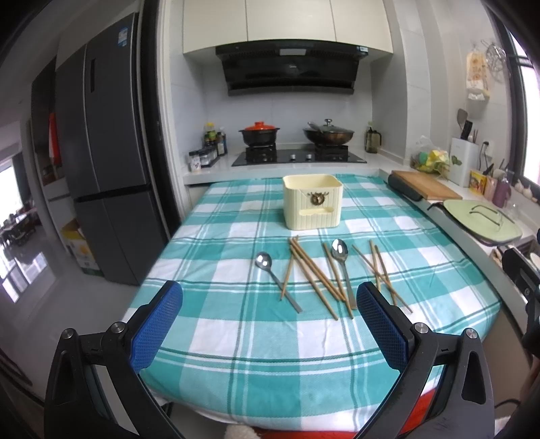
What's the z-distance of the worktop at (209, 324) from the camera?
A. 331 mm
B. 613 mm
A.
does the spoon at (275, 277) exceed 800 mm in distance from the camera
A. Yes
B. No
B.
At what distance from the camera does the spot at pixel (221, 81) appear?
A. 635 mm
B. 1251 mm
B.
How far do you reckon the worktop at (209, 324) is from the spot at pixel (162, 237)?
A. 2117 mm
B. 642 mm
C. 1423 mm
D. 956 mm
D.
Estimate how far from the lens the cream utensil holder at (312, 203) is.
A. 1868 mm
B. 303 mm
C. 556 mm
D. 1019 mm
C.
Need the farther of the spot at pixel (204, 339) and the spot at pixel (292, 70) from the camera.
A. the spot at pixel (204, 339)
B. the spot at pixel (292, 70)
B.
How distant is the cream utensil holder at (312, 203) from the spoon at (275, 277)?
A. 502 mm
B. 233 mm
B.
